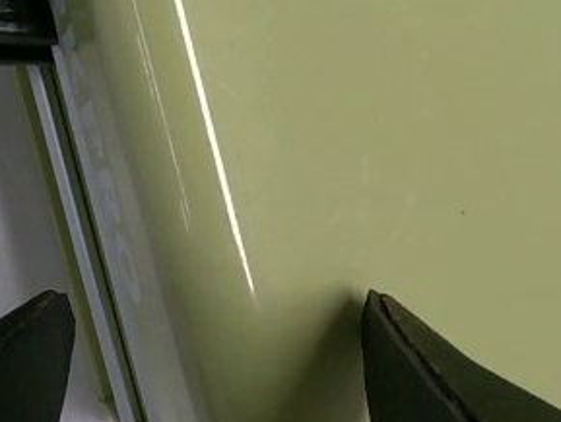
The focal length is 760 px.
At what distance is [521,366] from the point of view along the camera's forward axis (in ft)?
0.55

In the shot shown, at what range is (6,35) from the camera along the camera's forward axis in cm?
18.4

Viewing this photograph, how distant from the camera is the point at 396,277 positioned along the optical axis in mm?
156

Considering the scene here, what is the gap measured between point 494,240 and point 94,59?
3.62 inches

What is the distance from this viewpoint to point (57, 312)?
138 mm

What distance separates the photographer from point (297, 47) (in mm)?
149

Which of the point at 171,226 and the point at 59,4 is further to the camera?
the point at 59,4

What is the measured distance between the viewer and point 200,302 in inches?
5.64

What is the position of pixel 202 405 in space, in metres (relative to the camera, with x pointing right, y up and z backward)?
(-0.015, -0.038, -0.147)

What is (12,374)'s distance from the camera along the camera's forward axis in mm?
111

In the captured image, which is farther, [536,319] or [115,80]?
[536,319]

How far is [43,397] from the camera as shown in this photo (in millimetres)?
129

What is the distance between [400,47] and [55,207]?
205mm

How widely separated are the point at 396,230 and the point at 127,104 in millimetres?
59

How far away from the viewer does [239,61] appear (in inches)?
5.72

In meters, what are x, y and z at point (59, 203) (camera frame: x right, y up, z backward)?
(-0.094, 0.003, -0.319)

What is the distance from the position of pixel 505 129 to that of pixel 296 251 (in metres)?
0.06

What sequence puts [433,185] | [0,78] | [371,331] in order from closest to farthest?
[371,331] → [433,185] → [0,78]

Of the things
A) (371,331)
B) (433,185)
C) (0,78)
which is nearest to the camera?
(371,331)

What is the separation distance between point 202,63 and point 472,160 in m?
0.06

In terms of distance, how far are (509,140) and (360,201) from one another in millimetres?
38

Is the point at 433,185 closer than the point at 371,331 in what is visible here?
No

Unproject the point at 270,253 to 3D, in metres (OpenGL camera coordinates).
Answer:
(-0.002, -0.008, -0.146)
